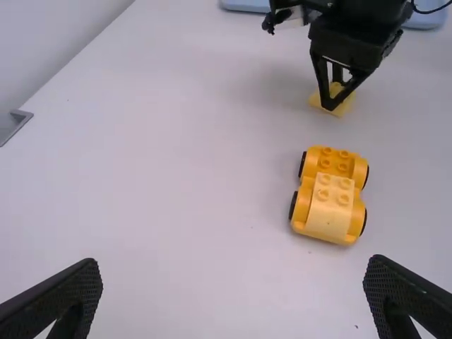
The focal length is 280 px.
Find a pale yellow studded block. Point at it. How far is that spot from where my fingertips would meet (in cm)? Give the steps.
Where the fingertips would meet: pixel (233, 272), depth ≈ 9.5 cm
Pale yellow studded block: pixel (330, 201), depth ≈ 21.9 cm
Forward = object depth - fingertip depth = 21.9 - 9.5 = 12.4 cm
Right of the fingertips ≈ 7.8 cm
Down from the fingertips ≈ -1.1 cm
Total distance = sqrt(forward^2 + right^2 + down^2) = sqrt(12.4^2 + 7.8^2 + (-1.1)^2) = 14.7 cm
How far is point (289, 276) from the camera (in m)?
0.226
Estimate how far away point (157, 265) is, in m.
0.236
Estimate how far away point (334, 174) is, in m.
0.257
